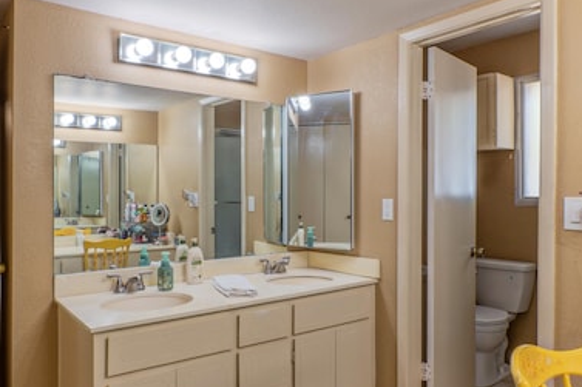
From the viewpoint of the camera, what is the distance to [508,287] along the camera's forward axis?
3339mm

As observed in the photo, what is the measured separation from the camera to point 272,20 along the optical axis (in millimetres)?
2366

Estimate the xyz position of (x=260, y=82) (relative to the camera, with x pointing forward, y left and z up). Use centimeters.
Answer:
(286, 20, 69)

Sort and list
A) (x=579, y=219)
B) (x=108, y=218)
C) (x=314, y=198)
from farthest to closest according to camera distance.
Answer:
(x=314, y=198) → (x=108, y=218) → (x=579, y=219)

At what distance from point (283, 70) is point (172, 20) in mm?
862

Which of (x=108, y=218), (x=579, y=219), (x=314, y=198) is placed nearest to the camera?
(x=579, y=219)

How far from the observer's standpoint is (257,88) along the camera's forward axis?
2846 millimetres

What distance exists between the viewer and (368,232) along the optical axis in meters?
2.75

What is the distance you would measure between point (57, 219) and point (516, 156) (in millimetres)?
3045

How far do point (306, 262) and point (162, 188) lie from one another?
3.56 feet

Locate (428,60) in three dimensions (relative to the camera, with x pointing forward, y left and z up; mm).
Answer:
(2555, -718, 709)

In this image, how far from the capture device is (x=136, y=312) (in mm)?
1918

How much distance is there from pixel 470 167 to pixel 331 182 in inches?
33.0

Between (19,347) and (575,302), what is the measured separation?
239cm

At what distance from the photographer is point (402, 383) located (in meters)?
2.53

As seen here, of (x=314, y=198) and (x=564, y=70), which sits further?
(x=314, y=198)

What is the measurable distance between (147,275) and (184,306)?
0.47 metres

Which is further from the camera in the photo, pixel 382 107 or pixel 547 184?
pixel 382 107

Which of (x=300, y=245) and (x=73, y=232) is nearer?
(x=73, y=232)

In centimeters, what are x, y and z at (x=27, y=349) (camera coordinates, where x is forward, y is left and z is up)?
(199, 121, -71)

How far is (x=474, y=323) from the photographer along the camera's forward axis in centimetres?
304

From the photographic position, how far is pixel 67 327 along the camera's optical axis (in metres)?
1.95

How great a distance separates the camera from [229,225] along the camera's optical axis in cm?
274
